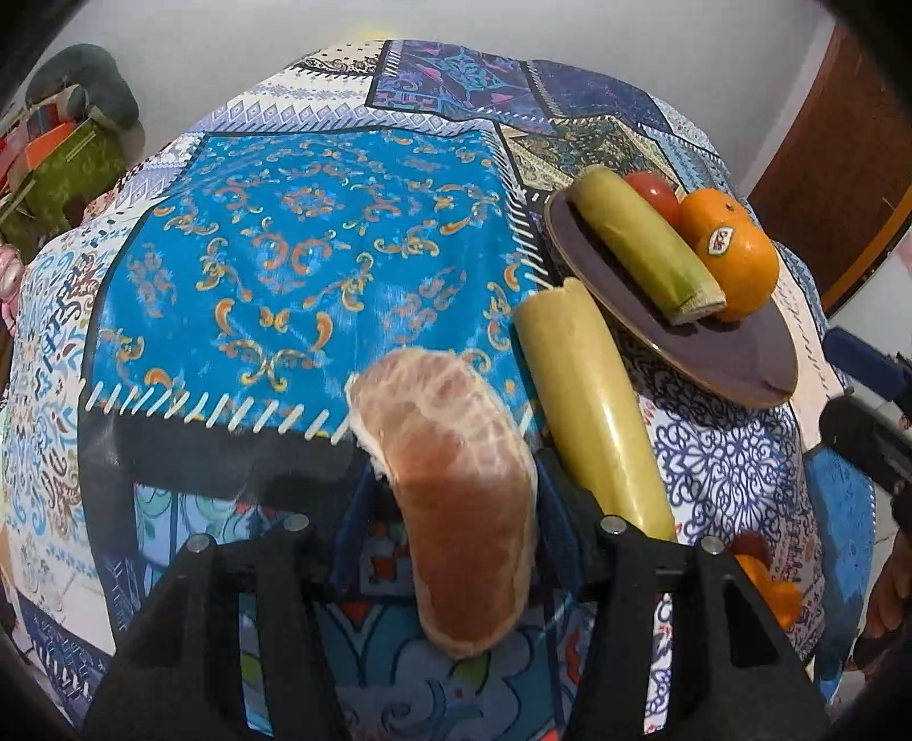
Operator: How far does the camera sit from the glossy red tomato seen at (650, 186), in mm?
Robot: About 179mm from the camera.
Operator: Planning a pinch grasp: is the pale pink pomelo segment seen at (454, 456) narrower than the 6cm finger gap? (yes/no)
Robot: Yes.
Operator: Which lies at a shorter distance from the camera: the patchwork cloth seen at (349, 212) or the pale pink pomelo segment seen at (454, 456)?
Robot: The pale pink pomelo segment is in front.
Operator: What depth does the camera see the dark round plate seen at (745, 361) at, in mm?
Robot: About 157mm from the camera.
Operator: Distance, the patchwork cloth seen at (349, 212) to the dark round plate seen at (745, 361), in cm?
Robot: I'd say 24.1cm.
